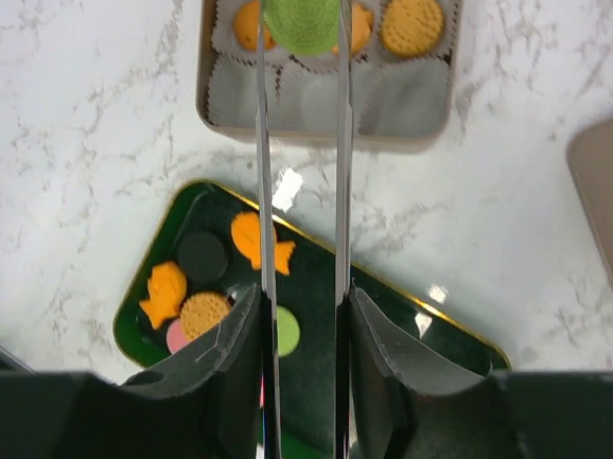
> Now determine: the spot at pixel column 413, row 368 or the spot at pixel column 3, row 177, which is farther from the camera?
spot at pixel column 3, row 177
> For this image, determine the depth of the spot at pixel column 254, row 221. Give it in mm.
346
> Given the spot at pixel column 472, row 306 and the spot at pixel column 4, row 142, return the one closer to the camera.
spot at pixel column 472, row 306
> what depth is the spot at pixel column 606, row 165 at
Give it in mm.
309
